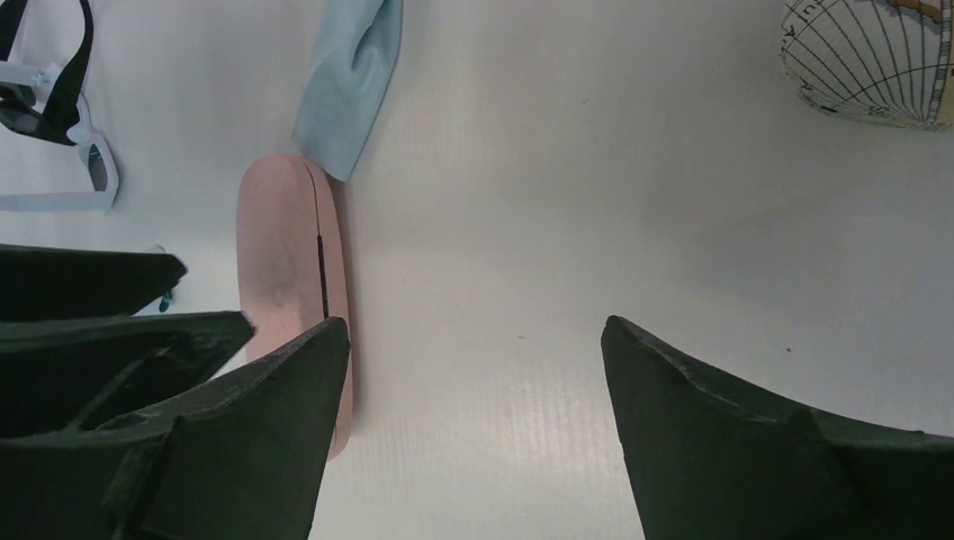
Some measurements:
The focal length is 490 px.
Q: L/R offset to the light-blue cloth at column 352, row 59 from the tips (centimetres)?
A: 5.4 left
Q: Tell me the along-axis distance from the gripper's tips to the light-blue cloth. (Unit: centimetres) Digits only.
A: 12.6
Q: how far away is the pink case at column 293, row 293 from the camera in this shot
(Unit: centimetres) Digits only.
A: 22.3
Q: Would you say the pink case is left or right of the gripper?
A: left
